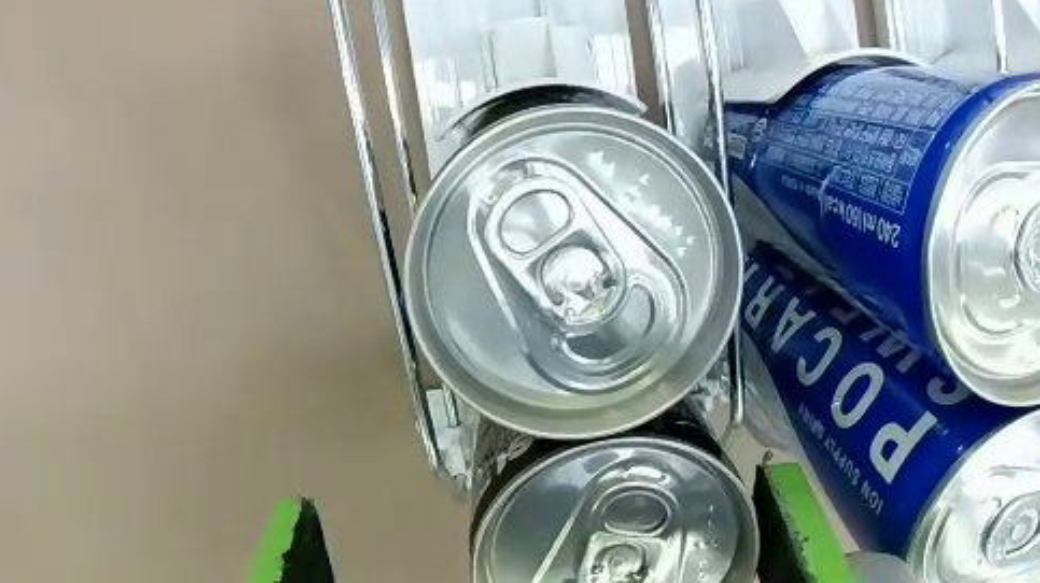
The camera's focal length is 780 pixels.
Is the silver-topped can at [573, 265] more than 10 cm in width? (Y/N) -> N
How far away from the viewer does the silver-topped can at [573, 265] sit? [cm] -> 11.4 cm
